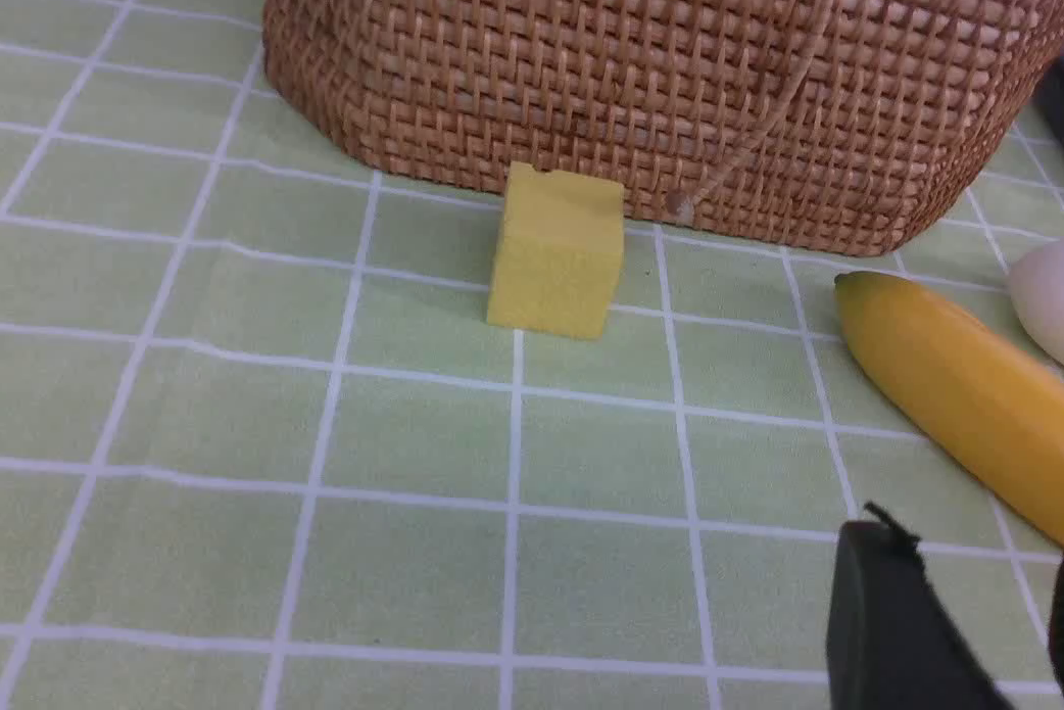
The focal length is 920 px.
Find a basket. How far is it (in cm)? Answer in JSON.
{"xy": [793, 103], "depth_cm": 27.0}
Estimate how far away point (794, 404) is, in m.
0.277
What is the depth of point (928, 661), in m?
0.086
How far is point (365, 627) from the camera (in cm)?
19.2
